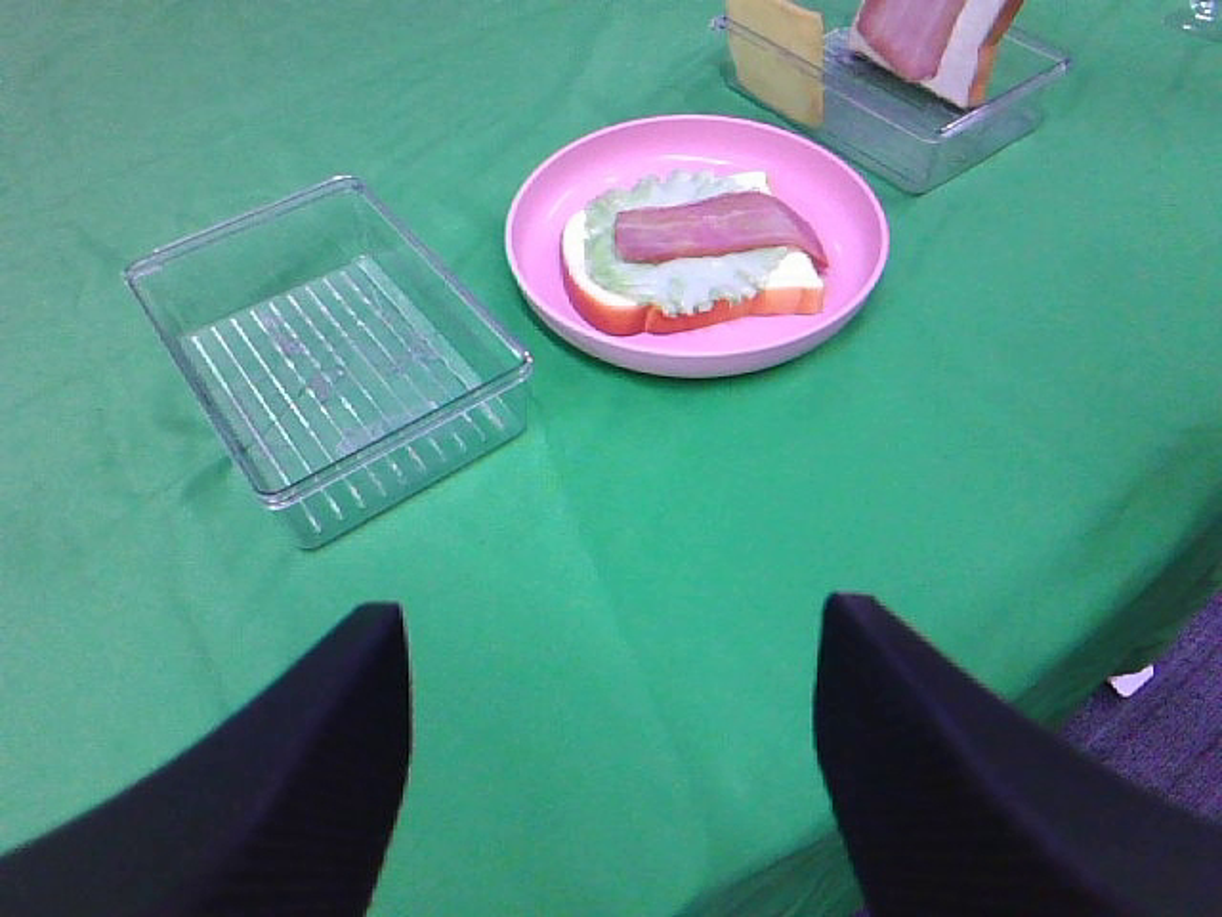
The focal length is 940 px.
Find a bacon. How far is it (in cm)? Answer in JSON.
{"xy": [739, 220], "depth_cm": 51.7}
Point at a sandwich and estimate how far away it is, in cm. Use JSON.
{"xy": [684, 249], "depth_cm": 51.0}
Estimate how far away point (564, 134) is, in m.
0.641
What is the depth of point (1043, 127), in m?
0.630
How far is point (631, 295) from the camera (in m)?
0.499
